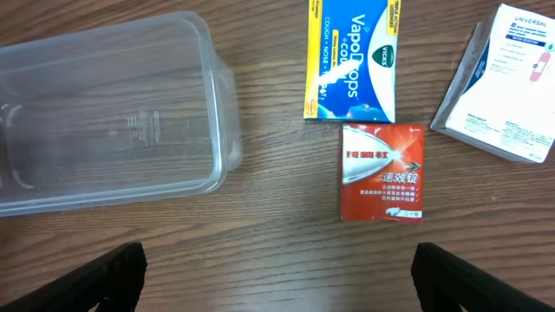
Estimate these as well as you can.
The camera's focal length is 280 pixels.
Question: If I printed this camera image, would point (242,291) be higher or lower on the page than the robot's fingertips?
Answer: lower

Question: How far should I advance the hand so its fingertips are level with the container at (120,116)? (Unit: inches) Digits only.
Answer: 9.3

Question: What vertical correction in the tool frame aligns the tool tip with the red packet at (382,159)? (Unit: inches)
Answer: down 1.4

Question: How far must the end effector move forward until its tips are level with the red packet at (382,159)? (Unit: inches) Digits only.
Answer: 6.0

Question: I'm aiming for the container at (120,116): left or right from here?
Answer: left

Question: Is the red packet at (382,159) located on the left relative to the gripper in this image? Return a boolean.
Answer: false

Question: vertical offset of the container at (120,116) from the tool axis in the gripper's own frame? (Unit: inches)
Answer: down 0.9

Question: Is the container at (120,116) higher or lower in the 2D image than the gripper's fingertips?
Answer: higher

